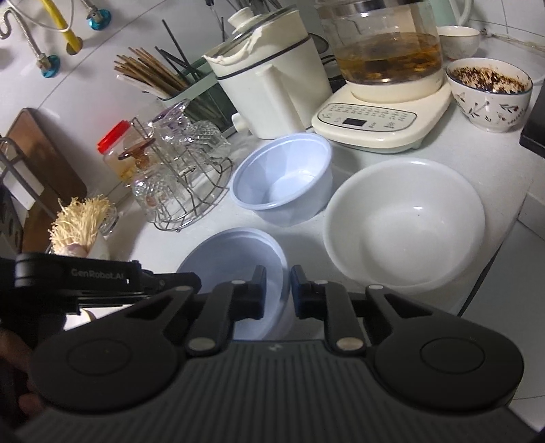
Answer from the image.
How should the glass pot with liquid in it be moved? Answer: Keep it upright and move it slowly.
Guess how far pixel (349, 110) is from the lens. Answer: 30.0 cm.
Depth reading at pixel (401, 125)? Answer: 23.5 cm.
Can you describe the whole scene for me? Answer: A black gripper reaches over a pale kitchen counter where several plastic bowls are set out. Behind them are a wire rack holding upside-down glasses, a white pitcher-like container, and a glass pot of amber liquid on a cream base with a control panel. A patterned bowl of dark contents sits at the right, and utensils stand against the tiled wall at the back.
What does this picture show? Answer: It shows a black gripper in front of plastic bowls on a cluttered kitchen counter.
